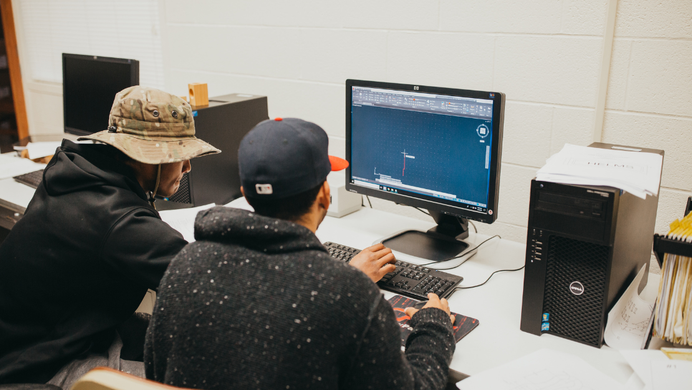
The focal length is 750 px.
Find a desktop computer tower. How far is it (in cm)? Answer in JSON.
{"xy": [583, 255], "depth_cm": 160.9}
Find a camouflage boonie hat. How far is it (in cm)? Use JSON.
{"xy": [152, 126], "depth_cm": 186.5}
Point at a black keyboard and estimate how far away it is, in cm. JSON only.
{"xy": [406, 276], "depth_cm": 191.1}
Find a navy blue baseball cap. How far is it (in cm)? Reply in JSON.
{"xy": [285, 158], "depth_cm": 141.3}
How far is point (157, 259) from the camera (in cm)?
172.9
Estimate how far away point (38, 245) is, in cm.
174.5
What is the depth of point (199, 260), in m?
1.394
